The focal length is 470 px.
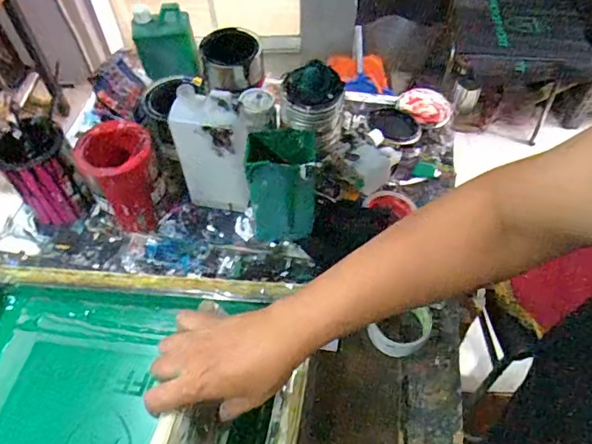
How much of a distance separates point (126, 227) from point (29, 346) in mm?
222

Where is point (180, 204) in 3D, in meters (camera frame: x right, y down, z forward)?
(-0.195, -0.030, 0.789)

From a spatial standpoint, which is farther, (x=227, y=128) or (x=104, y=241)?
(x=104, y=241)

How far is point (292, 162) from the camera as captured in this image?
0.63 meters

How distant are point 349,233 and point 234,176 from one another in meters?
0.20

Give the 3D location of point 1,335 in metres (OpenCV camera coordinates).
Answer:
(-0.416, 0.160, 0.661)

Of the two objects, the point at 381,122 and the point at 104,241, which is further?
the point at 381,122

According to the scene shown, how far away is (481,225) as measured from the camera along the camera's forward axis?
14.88 inches

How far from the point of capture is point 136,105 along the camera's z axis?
754 millimetres

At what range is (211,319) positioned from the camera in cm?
45.1

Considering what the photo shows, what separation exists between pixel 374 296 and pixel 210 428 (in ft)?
0.67

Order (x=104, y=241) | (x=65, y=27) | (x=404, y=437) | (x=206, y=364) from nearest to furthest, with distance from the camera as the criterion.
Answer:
(x=206, y=364), (x=404, y=437), (x=104, y=241), (x=65, y=27)

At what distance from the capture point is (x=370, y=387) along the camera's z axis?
63.8 centimetres

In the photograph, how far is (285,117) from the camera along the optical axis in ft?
2.51

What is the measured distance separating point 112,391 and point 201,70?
52.9cm

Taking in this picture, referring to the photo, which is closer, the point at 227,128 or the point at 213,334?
the point at 213,334

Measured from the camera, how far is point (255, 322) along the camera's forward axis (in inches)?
16.91

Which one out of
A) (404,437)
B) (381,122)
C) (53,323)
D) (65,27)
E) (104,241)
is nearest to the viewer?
(404,437)

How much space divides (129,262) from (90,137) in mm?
203

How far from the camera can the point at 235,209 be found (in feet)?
2.55

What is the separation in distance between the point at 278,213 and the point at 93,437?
0.37 meters

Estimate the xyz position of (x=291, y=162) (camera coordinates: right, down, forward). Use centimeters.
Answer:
(-0.6, -8.1, 63.2)

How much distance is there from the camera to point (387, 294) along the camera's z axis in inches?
15.72
